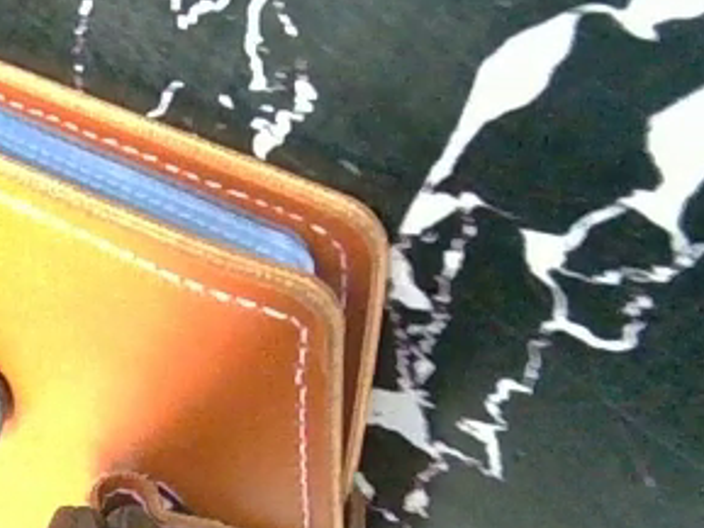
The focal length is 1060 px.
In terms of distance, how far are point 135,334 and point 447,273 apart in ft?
0.132

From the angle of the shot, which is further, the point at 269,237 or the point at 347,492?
the point at 347,492

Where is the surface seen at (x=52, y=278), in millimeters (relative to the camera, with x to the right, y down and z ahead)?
(-38, 2, 130)

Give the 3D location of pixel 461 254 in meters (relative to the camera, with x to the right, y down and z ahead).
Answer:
(0.010, -0.001, 0.109)

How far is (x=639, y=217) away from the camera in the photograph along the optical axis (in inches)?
3.80

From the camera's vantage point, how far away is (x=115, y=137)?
0.404 feet

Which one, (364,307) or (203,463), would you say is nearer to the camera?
(364,307)

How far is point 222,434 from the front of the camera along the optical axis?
0.438 feet

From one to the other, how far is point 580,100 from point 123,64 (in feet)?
0.168

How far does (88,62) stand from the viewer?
0.122m

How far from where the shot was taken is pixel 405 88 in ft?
0.333

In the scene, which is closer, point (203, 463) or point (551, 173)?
point (551, 173)

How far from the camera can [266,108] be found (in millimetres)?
112

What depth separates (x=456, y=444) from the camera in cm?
12.5

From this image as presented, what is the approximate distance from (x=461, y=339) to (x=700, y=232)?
1.12 inches

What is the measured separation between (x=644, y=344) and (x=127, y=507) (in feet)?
0.227

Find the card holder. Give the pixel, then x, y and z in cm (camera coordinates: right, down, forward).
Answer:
(135, 312), at (-2.6, 0.6, 12.6)

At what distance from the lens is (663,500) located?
113mm
